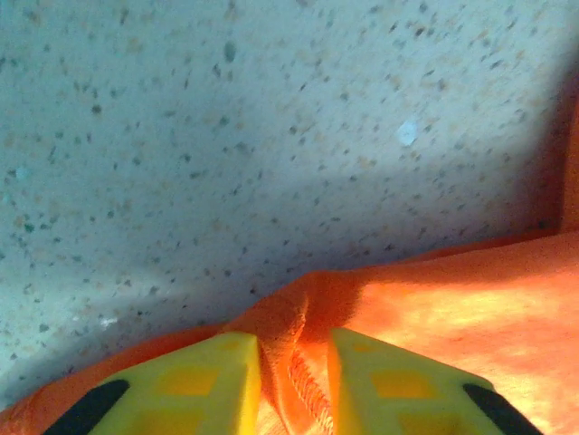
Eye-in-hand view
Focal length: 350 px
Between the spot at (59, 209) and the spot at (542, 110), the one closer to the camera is the spot at (59, 209).
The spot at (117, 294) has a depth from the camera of 110 millimeters.
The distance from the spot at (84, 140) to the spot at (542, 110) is 155 millimeters.
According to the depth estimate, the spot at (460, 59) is 117 millimeters from the camera.
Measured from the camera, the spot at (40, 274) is 104 millimeters away.
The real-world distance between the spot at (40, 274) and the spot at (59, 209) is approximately 21 millimeters.
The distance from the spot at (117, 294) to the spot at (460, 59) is 136 millimeters.
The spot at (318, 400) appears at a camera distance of 109 millimeters.
